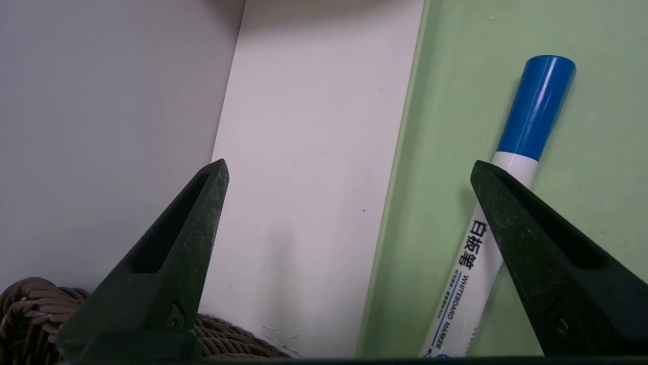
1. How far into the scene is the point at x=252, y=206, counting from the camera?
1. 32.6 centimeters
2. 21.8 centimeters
2. 21.8 centimeters
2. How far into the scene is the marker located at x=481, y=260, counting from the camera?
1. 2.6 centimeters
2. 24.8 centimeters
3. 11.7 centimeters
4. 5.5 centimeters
3. 11.7 centimeters
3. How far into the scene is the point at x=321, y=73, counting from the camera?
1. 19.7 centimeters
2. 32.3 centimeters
1. 19.7 centimeters
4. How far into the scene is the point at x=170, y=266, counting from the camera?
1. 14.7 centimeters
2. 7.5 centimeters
2. 7.5 centimeters
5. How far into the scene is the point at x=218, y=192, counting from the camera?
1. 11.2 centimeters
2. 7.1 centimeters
1. 11.2 centimeters
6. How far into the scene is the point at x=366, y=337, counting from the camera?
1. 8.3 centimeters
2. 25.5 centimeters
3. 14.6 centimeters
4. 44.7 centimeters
3. 14.6 centimeters
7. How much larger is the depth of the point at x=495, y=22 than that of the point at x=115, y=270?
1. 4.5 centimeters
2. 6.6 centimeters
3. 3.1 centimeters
2. 6.6 centimeters
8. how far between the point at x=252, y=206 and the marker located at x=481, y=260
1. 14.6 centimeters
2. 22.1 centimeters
1. 14.6 centimeters
